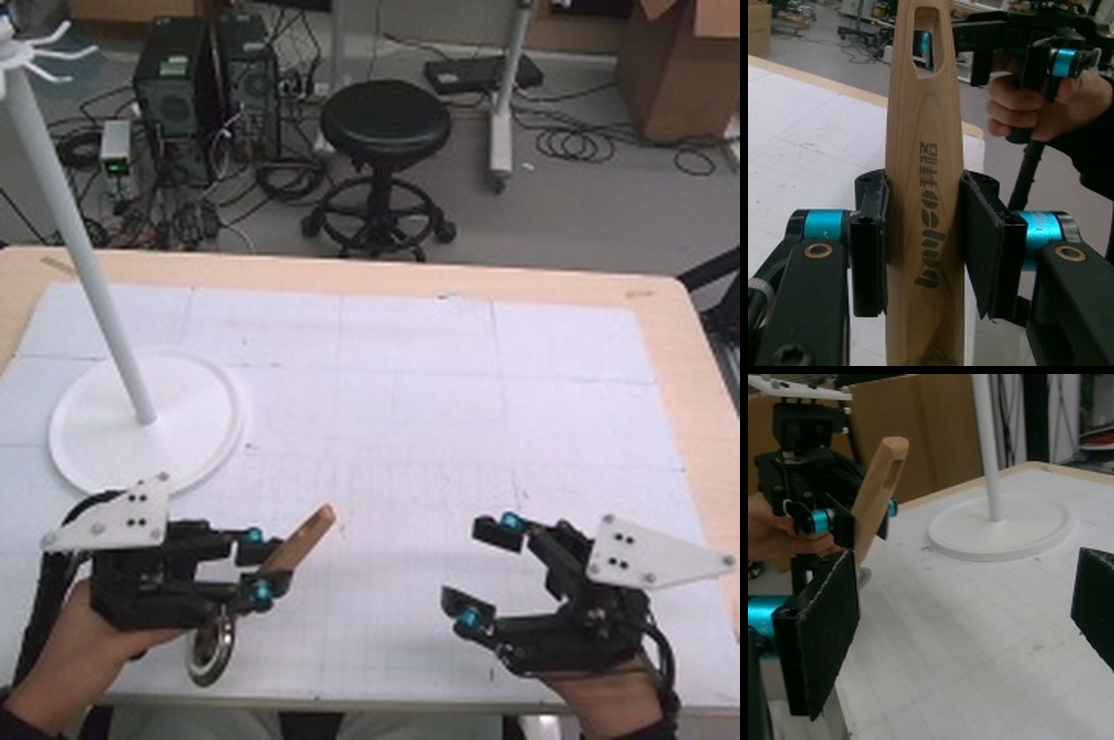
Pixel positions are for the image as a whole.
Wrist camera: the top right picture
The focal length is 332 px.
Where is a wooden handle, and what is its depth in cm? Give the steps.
Position in the image: (924, 198)
Edges: (890, 183), (957, 183)
Span in the image = 957 - 890 = 67 px
Physical span ≈ 1.7 cm
Depth = focal length × physical span / span in the image = 332 × 1.7 / 67 = 8.4 cm
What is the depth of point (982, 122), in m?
2.461
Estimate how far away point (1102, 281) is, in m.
0.060
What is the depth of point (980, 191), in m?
0.080
